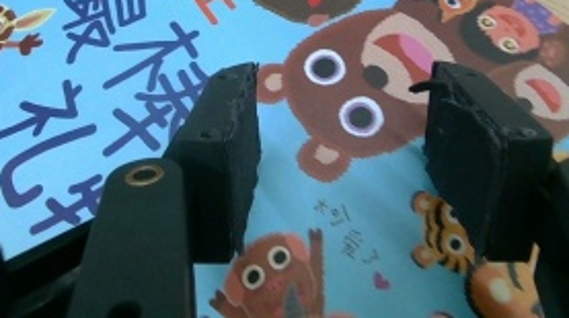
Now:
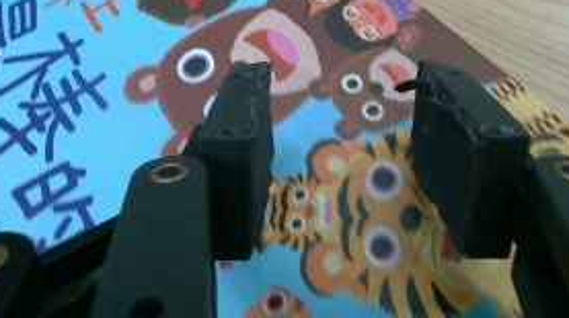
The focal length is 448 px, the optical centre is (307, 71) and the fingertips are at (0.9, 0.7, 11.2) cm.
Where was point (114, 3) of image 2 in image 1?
out of view
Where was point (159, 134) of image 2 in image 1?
[293, 138]
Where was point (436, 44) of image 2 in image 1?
out of view
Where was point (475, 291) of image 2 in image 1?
out of view
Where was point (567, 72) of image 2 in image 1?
out of view
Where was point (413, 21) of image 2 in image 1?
[556, 36]
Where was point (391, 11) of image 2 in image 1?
[530, 23]
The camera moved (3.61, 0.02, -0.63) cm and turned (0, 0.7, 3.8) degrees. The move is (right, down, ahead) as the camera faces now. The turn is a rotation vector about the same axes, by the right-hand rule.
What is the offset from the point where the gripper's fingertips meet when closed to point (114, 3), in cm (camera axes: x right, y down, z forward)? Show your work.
Match in image 1: out of view, so can't triangulate
Depth by eye ≈ 15.0 cm
Right of the camera = (x − centre x) × depth ÷ focal length = (114 − 307) × 15.0 ÷ 448 = -6.5 cm
Down from the camera = (y − centre y) × depth ÷ focal length = (3 − 71) × 15.0 ÷ 448 = -2.3 cm
Offset = (right, down, depth) − fingertips = (-6.5, -2.3, 15.0) − (0.9, 0.7, 11.2) = (-7.4, -3.0, 3.8) cm
Between the fingers? no
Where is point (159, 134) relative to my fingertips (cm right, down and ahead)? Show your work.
Match in image 1: (293, 138)
Lens distortion: small
Without the rotation = (293, 138) rotated by (0, -0.7, -3.8) degrees = (292, 139)
Shift in x = 292 − 159 = 133 px
Pixels from centre = 292 − 307 = -15 px
Depth = (focal length × move right − pixels from centre × move ahead) ÷ shift = (448 × 3.61 − (-15) × (-0.63)) ÷ 133 = (1617.28 − 9.45) ÷ 133 = 1607.83 ÷ 133 = 12.1 cm
Right of the camera = (x − centre x) × depth ÷ focal length = (159 − 307) × 12.1 ÷ 448 = -4.0 cm
Down from the camera = (y − centre y) × depth ÷ focal length = (134 − 71) × 12.1 ÷ 448 = 1.7 cm
Offset = (right, down, depth) − fingertips = (-4.0, 1.7, 12.1) − (0.9, 0.7, 11.2) = (-4.9, 1.0, 0.9) cm
Between the fingers? maybe
